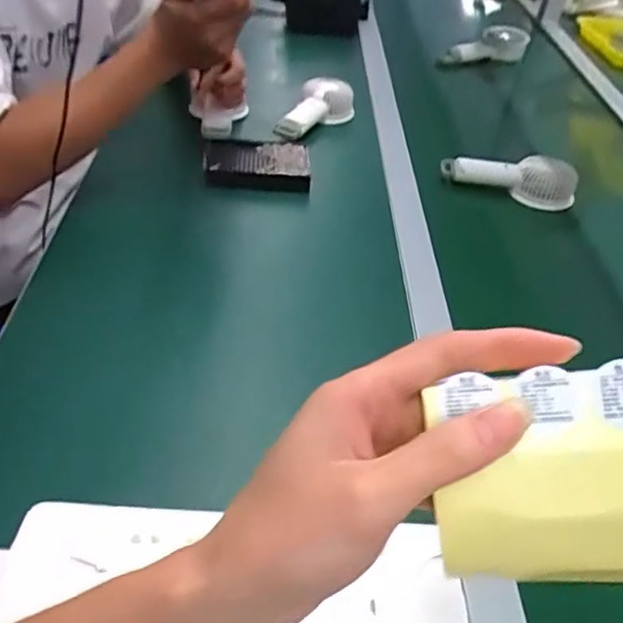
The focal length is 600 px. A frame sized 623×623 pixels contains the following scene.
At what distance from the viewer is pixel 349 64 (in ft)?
3.486

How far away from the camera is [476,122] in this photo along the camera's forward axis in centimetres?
123.9

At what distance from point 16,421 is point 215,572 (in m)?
0.944

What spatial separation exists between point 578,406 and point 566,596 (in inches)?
12.11

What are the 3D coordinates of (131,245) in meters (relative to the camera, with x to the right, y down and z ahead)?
(-0.282, -0.102, 0.932)

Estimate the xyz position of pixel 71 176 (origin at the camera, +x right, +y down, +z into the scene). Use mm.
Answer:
(-344, -192, 854)

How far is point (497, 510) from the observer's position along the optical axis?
222 millimetres

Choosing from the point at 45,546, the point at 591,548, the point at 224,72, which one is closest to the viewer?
the point at 591,548

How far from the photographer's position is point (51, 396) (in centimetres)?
103.4

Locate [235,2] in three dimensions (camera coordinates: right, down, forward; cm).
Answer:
(-7.2, -29.1, 57.8)

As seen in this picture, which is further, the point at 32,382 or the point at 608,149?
the point at 608,149

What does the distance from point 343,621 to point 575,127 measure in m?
1.769

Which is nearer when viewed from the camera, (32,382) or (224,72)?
(224,72)

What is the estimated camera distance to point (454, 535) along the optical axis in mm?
229

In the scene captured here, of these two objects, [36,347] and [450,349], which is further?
[36,347]

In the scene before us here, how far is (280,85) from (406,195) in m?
0.364

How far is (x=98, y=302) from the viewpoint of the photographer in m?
0.981

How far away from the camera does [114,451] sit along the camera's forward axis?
107.7 centimetres

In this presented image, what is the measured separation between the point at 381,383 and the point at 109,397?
0.924m

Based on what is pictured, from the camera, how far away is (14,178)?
0.656 metres

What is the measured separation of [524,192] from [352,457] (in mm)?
699

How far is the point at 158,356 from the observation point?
3.355ft

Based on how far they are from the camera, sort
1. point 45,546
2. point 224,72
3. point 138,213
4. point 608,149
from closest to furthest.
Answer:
point 45,546 < point 224,72 < point 138,213 < point 608,149
